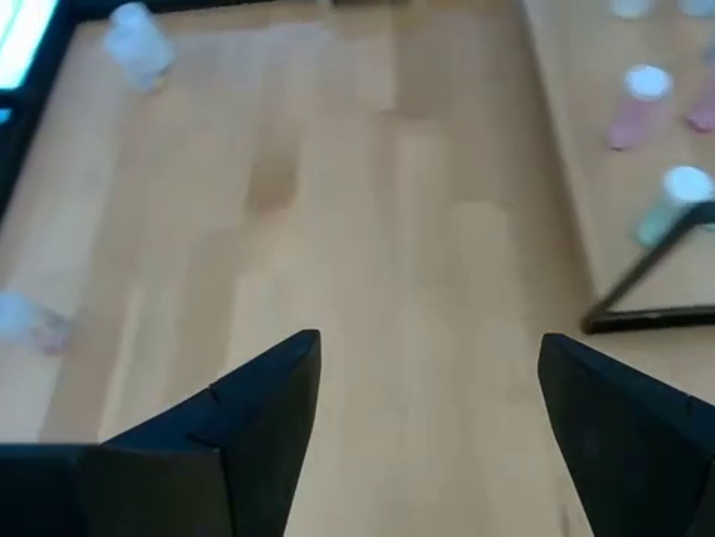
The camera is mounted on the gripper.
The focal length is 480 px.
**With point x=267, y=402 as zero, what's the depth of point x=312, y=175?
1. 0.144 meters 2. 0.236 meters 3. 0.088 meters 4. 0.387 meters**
4.

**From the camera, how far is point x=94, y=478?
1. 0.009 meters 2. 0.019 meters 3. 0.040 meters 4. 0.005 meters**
3.

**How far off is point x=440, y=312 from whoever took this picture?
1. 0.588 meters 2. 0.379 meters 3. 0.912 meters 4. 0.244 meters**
2.

